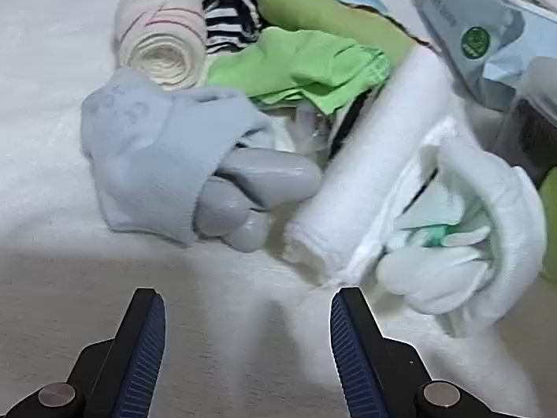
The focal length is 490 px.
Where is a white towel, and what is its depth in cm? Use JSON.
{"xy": [160, 22], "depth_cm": 22.3}
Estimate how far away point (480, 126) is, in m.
0.275
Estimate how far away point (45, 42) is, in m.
0.267
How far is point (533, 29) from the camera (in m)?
0.253
